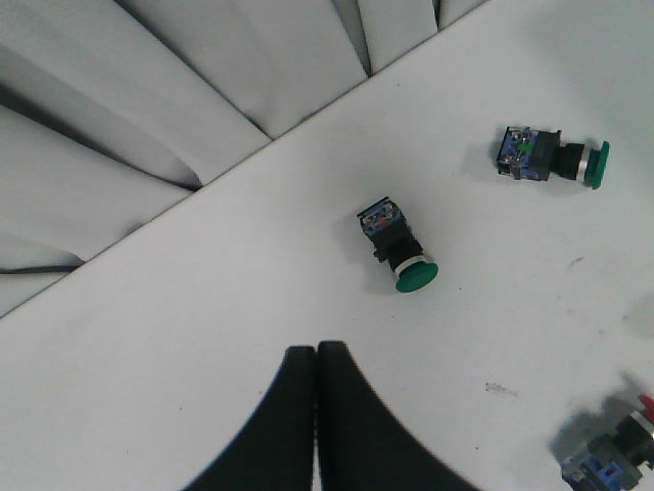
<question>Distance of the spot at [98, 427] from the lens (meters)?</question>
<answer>0.498 metres.</answer>
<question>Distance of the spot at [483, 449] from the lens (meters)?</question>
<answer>0.386 metres.</answer>
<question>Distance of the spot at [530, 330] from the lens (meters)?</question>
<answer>0.395 metres.</answer>
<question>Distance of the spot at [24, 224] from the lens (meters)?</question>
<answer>0.420 metres.</answer>
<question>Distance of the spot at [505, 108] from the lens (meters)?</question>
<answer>0.449 metres.</answer>
